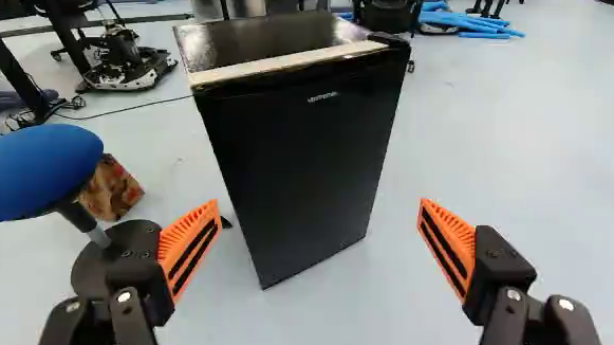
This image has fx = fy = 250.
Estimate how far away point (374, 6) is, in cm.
200.5
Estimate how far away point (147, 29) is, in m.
3.392
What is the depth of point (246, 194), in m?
0.567
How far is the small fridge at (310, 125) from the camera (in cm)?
56.9
